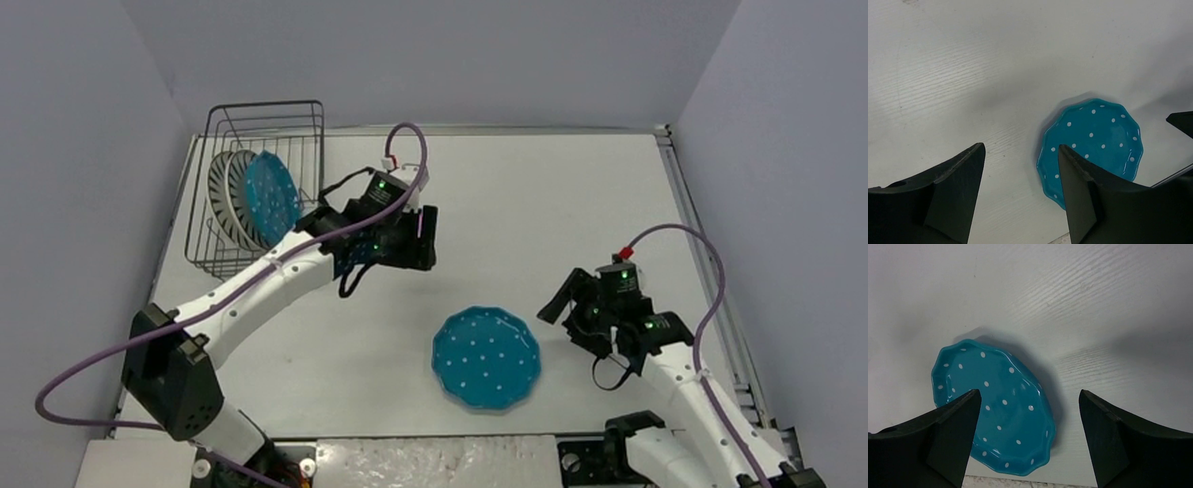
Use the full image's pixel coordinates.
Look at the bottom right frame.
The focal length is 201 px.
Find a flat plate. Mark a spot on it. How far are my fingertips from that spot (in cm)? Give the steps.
Where the fingertips would meet: at (1028, 393), depth ≈ 14.9 cm
Flat plate: at (1029, 397), depth ≈ 23.0 cm
Forward = object depth - fingertip depth = 23.0 - 14.9 = 8.1 cm
Right of the fingertips ≈ 0.1 cm
Down from the fingertips ≈ 1.6 cm
Distance = sqrt(forward^2 + right^2 + down^2) = sqrt(8.1^2 + 0.1^2 + 1.6^2) = 8.3 cm
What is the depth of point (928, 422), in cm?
8.3
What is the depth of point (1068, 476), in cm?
25.9
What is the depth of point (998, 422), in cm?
27.4
